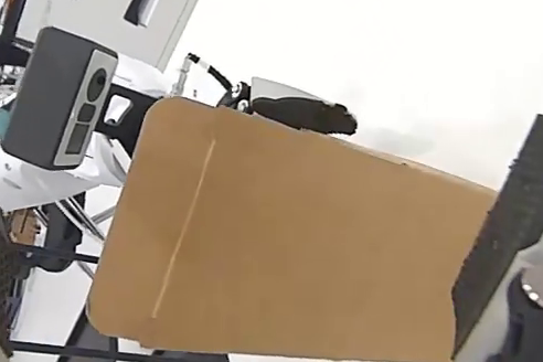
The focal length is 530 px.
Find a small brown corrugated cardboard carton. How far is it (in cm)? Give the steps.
Location: (252, 235)
Opposite edges: (263, 353), (322, 136)
Span in pixels = √((322 - 263)² + (353 - 136)²) = 225 px
True span ≈ 7.3 cm
Distance = focal length × true span / span in pixels = 530 × 7.3 / 225 = 17.2 cm
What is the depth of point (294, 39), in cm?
46.9
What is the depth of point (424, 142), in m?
0.302
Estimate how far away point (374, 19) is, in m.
0.377
